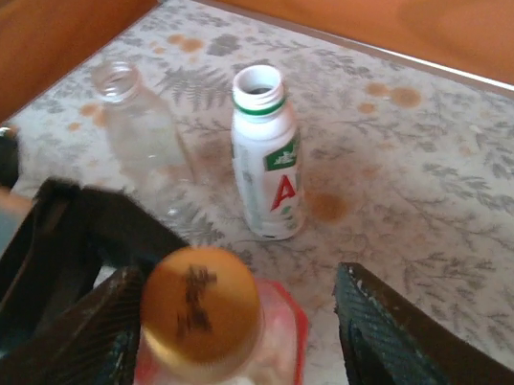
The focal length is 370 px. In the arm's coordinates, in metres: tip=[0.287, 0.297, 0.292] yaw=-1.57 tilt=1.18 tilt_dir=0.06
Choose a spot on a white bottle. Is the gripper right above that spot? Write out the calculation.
White bottle: pixel (264, 126)
Spot straight below the gripper: (240, 283)
Offset right in the image ≈ 0.005 m
Offset up in the image ≈ 0.160 m
Image right, in the arm's axes = (cos(yaw), sin(yaw)) = (cos(-1.57), sin(-1.57)) = (0.001, -1.000)
Image up, in the arm's axes = (-sin(yaw), cos(yaw)) = (1.000, 0.001)
Move = offset right × image right + offset up × image up = 0.005 × (0.001, -1.000) + 0.160 × (1.000, 0.001) = (0.160, -0.005) m
Goal = tip + move = (0.287, 0.297) + (0.160, -0.005) = (0.447, 0.292) m
Length of the move = √(0.160² + (-0.005)²) = 0.160 m
Lined up (within 0.02 m)? 0.160 ≥ 0.02, so no
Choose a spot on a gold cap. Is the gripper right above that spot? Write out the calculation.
Gold cap: pixel (200, 308)
Spot straight below the gripper: (240, 283)
Offset right in the image ≈ -0.008 m
Offset up in the image ≈ -0.009 m
Image right, in the arm's axes = (cos(yaw), sin(yaw)) = (cos(-1.57), sin(-1.57)) = (0.001, -1.000)
Image up, in the arm's axes = (-sin(yaw), cos(yaw)) = (1.000, 0.001)
Move = offset right × image right + offset up × image up = -0.008 × (0.001, -1.000) + (-0.009) × (1.000, 0.001) = (-0.009, 0.008) m
Goal = tip + move = (0.287, 0.297) + (-0.009, 0.008) = (0.278, 0.305) m
Length of the move = √((-0.009)² + 0.008²) = 0.012 m
Lined up (within 0.02 m)? 0.012 < 0.02, so yes
